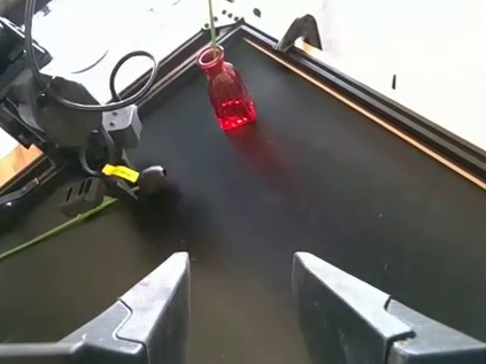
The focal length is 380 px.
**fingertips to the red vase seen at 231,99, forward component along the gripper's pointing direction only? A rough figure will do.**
0.44 m

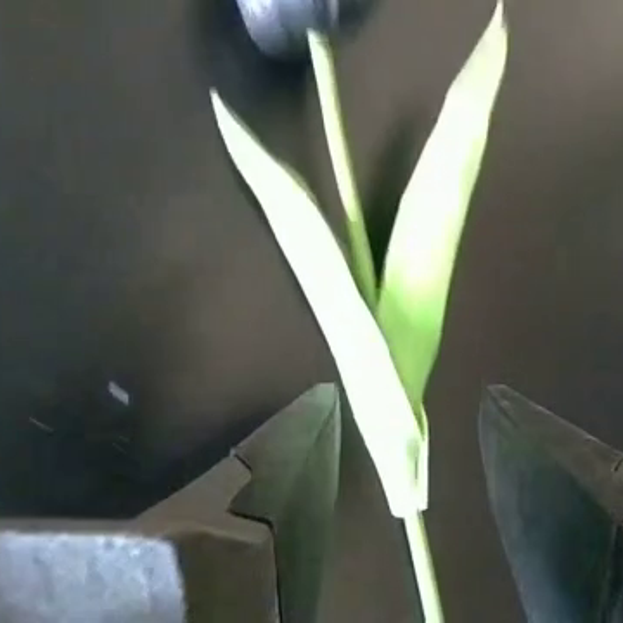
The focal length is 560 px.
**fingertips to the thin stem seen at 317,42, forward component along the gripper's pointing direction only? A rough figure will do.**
0.03 m

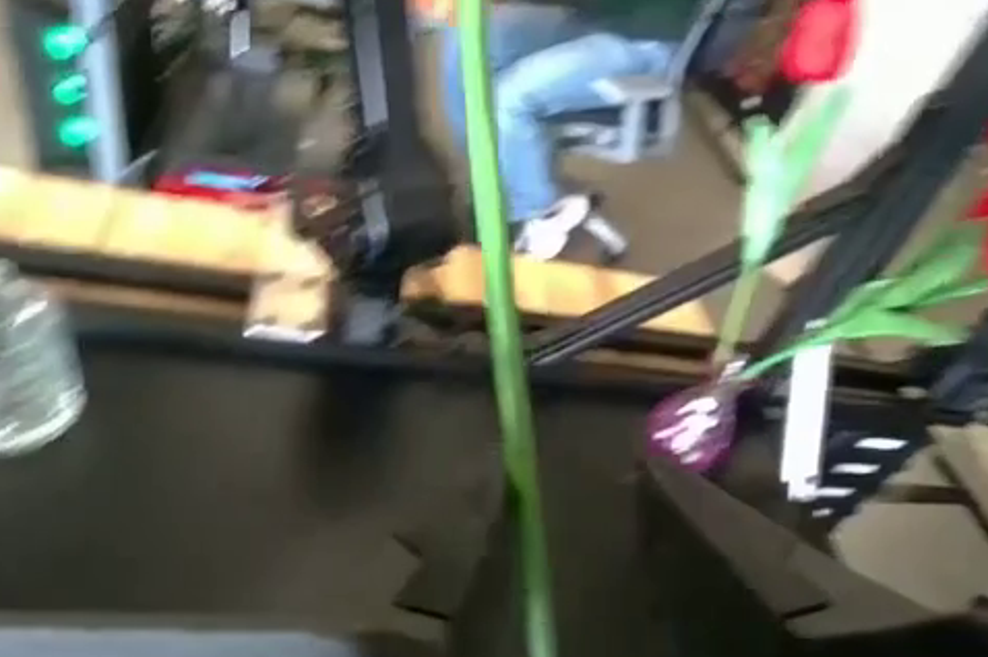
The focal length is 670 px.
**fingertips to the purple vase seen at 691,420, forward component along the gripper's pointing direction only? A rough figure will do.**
0.36 m

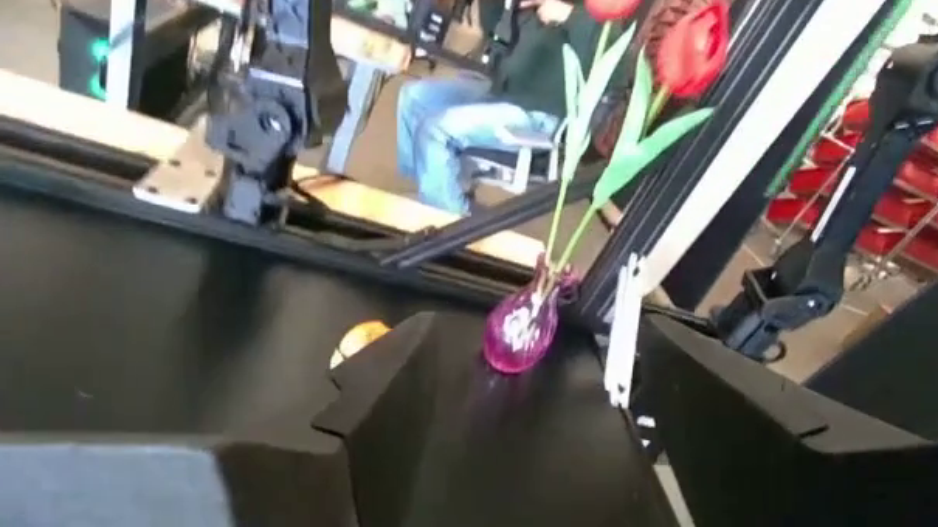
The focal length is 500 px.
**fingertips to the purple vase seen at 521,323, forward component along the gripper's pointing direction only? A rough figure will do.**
0.28 m

